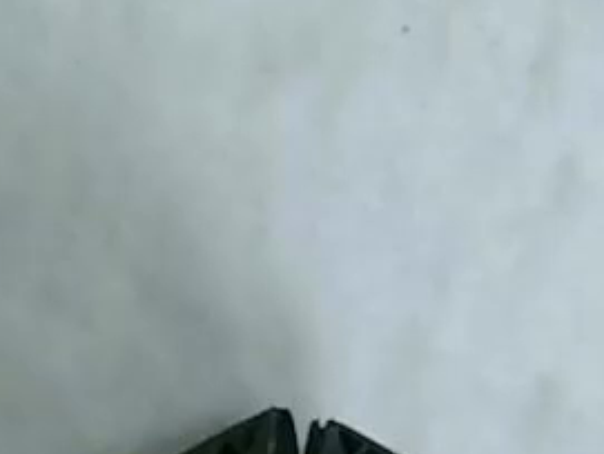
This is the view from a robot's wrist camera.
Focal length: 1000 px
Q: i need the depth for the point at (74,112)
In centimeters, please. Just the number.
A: 12.3
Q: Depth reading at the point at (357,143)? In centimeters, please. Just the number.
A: 12.9
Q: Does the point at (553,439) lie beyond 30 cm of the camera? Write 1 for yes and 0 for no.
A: 0
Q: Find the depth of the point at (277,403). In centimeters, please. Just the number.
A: 12.9
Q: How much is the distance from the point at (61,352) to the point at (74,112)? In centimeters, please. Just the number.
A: 2.9
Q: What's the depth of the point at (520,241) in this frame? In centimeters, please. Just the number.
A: 13.4
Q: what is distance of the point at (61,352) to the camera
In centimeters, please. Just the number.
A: 12.4
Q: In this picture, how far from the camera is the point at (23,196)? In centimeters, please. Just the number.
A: 12.3
